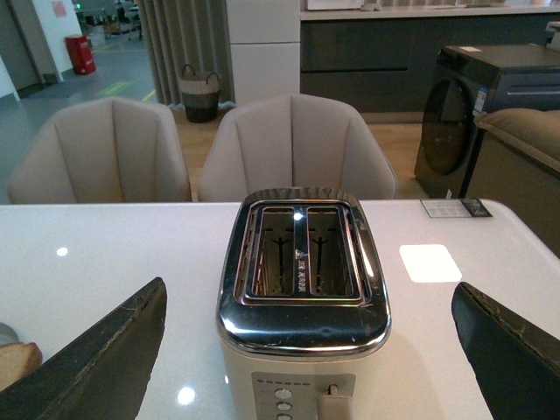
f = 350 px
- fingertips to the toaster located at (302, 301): 0.20m
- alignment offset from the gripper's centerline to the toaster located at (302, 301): right 0.01m, down 0.14m
